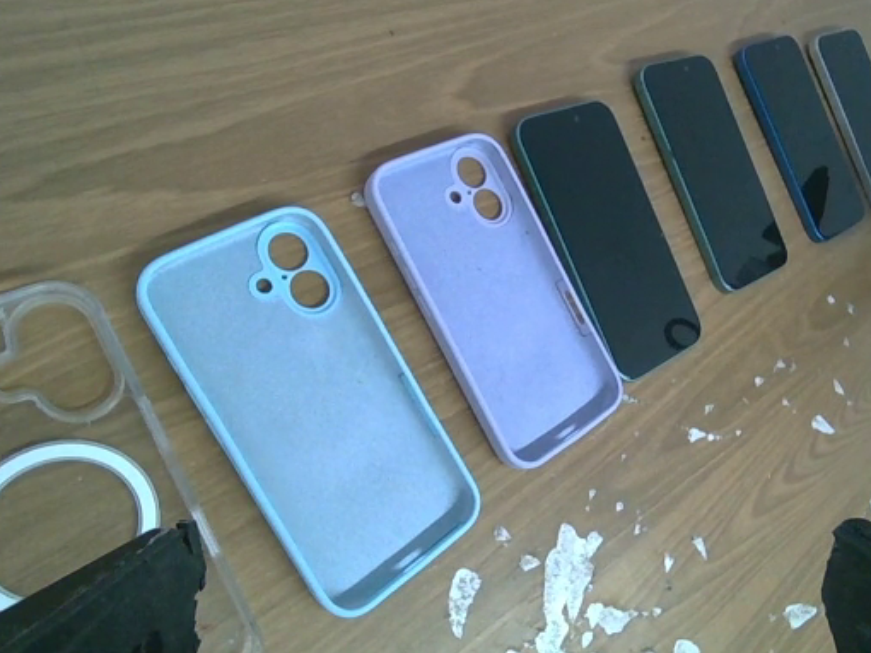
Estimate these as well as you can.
If I'm looking through this camera, how far away is the grey-edged phone at column 687, row 111? In millimetres, please.
Answer: 410 millimeters
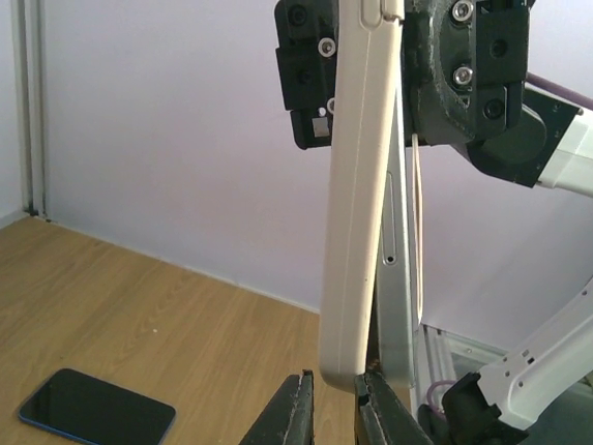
If I'm looking through this camera, how far away is the blue phone? In millimetres, please.
Answer: 439 millimeters
